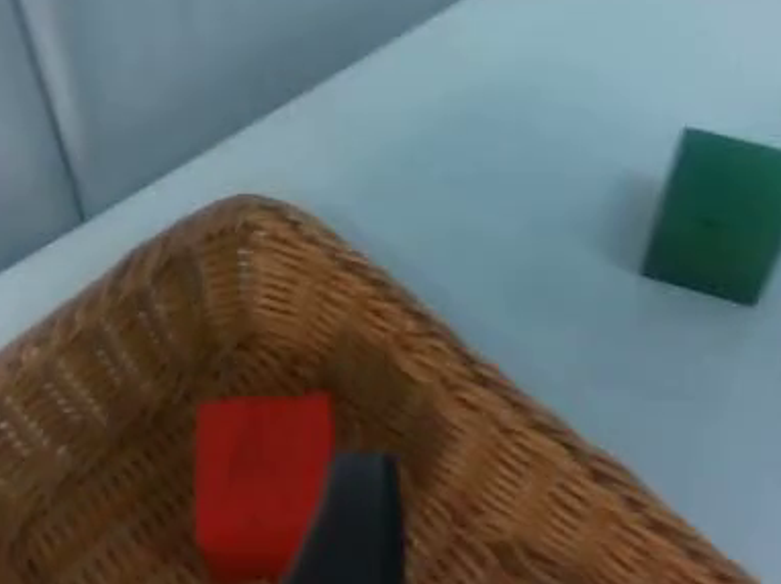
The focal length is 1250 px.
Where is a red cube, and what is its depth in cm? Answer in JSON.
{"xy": [256, 462], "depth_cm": 43.3}
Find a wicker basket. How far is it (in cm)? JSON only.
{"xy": [60, 415], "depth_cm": 47.9}
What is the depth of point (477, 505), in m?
0.463
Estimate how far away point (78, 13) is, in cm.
52.5
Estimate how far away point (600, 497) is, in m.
0.420
